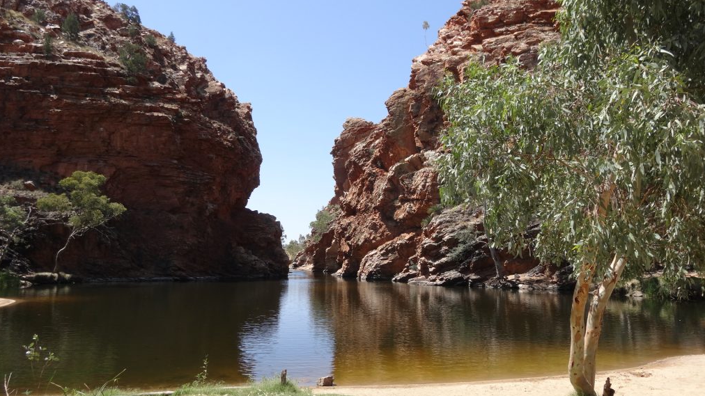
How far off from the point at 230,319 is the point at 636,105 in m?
21.1

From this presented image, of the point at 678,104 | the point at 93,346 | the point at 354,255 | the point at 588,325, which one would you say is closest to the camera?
the point at 678,104

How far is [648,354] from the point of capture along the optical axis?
15.8 meters

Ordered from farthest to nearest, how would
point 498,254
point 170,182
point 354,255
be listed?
point 354,255, point 170,182, point 498,254

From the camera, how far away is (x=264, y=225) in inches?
2858

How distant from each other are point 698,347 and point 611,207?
539 inches

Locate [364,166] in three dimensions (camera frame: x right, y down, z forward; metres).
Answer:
(1.95, -4.99, 77.63)

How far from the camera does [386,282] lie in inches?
2251

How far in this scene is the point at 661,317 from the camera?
23.8m

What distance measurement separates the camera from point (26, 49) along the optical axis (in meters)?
53.8

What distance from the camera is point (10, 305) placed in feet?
86.2

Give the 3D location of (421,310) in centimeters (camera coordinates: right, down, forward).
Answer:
(407, 658, 2857)

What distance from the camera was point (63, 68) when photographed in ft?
178

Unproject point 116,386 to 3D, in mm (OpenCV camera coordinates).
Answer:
(-5424, 4343, 11226)

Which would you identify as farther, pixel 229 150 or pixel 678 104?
pixel 229 150

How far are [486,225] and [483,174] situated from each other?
41.4 inches

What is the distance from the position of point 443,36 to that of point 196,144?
38.7 metres

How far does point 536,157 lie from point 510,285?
128 ft

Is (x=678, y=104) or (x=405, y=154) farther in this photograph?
(x=405, y=154)

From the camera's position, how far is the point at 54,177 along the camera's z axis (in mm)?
52851

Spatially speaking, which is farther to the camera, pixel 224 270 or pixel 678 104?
pixel 224 270

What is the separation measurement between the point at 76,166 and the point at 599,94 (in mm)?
58045

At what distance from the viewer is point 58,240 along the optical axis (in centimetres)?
4873
